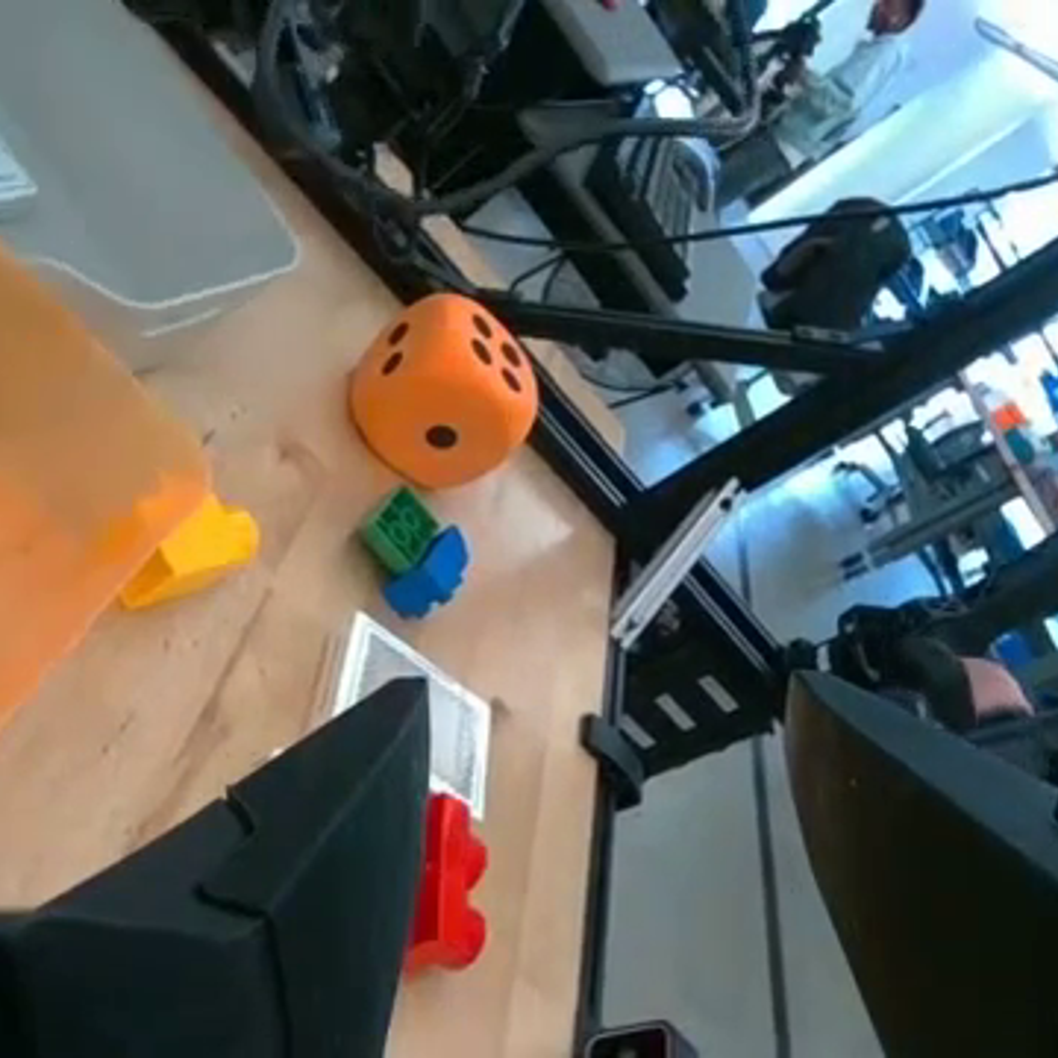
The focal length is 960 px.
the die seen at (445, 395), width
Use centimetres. 10.0
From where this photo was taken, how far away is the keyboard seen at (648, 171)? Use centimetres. 101.9
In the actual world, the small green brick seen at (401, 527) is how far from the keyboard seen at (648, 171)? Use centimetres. 68.9
